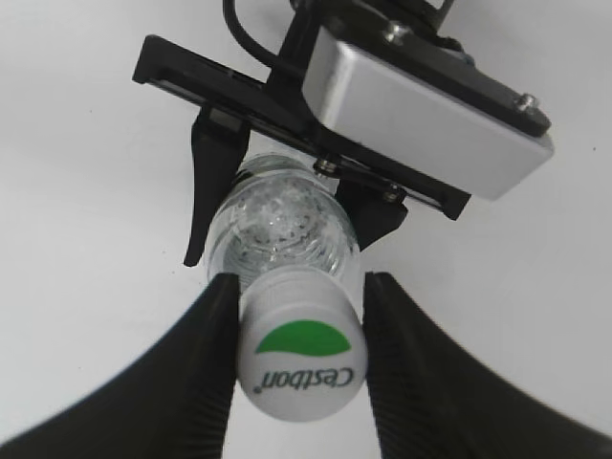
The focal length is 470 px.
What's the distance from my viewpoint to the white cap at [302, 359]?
4 inches
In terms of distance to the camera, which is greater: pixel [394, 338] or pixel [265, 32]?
pixel [265, 32]
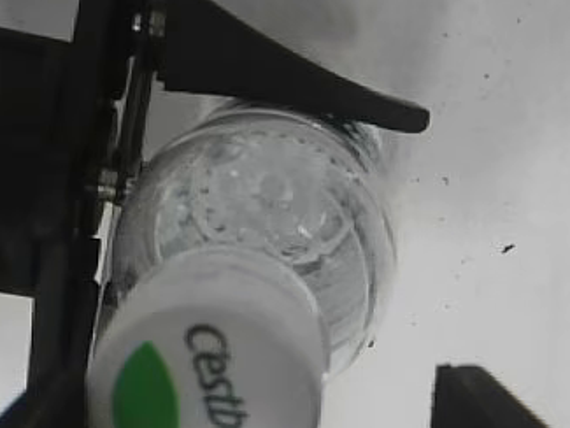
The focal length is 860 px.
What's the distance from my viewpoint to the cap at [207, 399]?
4 inches
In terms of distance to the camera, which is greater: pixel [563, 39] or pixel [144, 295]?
pixel [563, 39]
